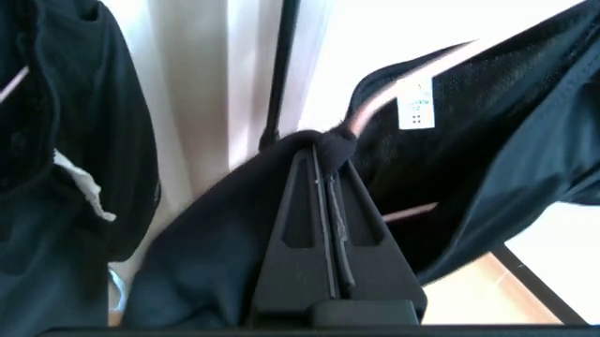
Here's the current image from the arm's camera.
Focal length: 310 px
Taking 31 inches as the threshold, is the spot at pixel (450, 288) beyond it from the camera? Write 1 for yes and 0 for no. 1
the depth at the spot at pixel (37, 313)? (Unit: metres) About 0.293 metres.
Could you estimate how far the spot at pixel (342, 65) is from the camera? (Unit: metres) About 0.784 metres.
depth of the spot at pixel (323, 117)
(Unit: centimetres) About 92.4 centimetres.
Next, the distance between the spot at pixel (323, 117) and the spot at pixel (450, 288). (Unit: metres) About 0.959 metres.
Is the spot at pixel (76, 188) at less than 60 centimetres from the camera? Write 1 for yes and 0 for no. 1
